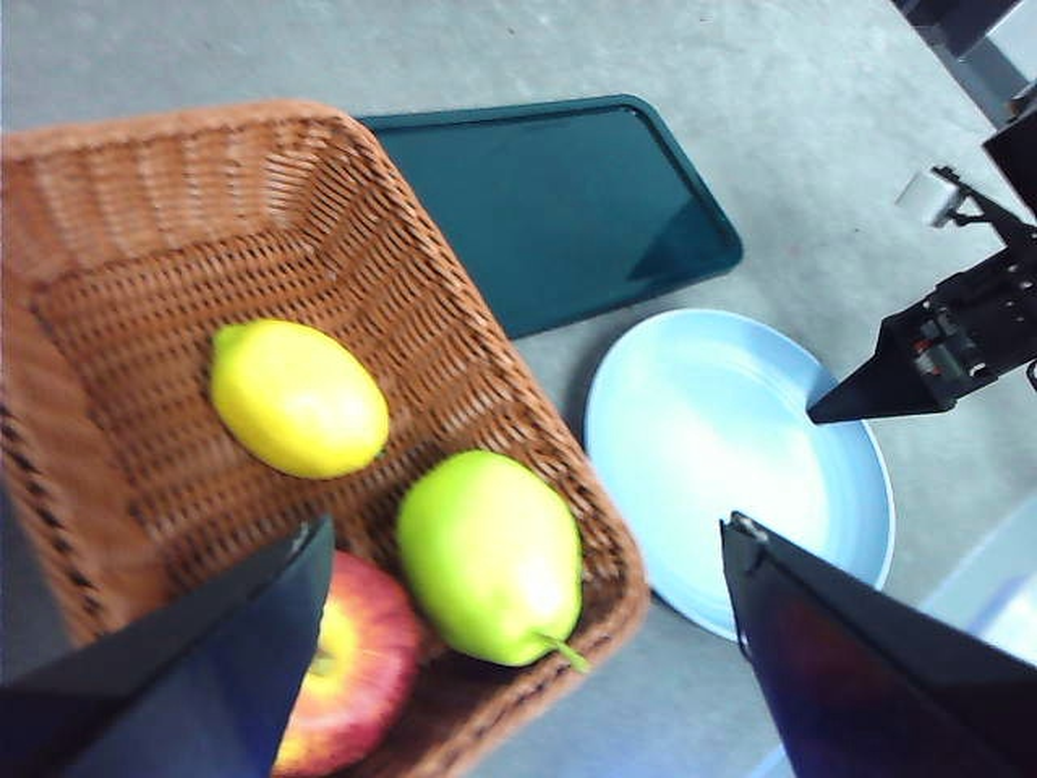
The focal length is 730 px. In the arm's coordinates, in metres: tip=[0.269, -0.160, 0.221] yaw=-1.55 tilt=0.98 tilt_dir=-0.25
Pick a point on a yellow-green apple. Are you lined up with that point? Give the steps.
Yellow-green apple: pixel (490, 556)
Spot straight below the gripper: (337, 721)
Gap right in the picture ≈ 0.036 m
Gap up in the picture ≈ 0.046 m
Picture right, in the arm's axes = (cos(yaw), sin(yaw)) = (cos(-1.55), sin(-1.55)) = (0.021, -1.000)
Picture up, in the arm's axes = (-sin(yaw), cos(yaw)) = (1.000, 0.021)
Move = gap right · picture right + gap up · picture up = 0.036 · (0.021, -1.000) + 0.046 · (1.000, 0.021) = (0.047, -0.035) m
Goal = tip + move = (0.269, -0.160) + (0.047, -0.035) = (0.316, -0.195) m
Length of the move = √(0.047² + (-0.035)²) = 0.059 m
Lined up (within 0.02 m)? 0.059 ≥ 0.02, so no
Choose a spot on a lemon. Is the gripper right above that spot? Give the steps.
Lemon: pixel (300, 397)
Spot straight below the gripper: (337, 721)
Gap right in the picture ≈ -0.040 m
Gap up in the picture ≈ 0.106 m
Picture right, in the arm's axes = (cos(yaw), sin(yaw)) = (cos(-1.55), sin(-1.55)) = (0.021, -1.000)
Picture up, in the arm's axes = (-sin(yaw), cos(yaw)) = (1.000, 0.021)
Move = gap right · picture right + gap up · picture up = -0.040 · (0.021, -1.000) + 0.106 · (1.000, 0.021) = (0.105, 0.042) m
Goal = tip + move = (0.269, -0.160) + (0.105, 0.042) = (0.374, -0.118) m
Length of the move = √(0.105² + 0.042²) = 0.113 m
Lined up (within 0.02 m)? 0.113 ≥ 0.02, so no
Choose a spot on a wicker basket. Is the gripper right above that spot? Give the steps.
Wicker basket: pixel (196, 195)
Spot straight below the gripper: (337, 721)
Gap right in the picture ≈ -0.103 m
Gap up in the picture ≈ 0.219 m
Picture right, in the arm's axes = (cos(yaw), sin(yaw)) = (cos(-1.55), sin(-1.55)) = (0.021, -1.000)
Picture up, in the arm's axes = (-sin(yaw), cos(yaw)) = (1.000, 0.021)
Move = gap right · picture right + gap up · picture up = -0.103 · (0.021, -1.000) + 0.219 · (1.000, 0.021) = (0.217, 0.108) m
Goal = tip + move = (0.269, -0.160) + (0.217, 0.108) = (0.486, -0.052) m
Length of the move = √(0.217² + 0.108²) = 0.242 m
Lined up (within 0.02 m)? 0.242 ≥ 0.02, so no
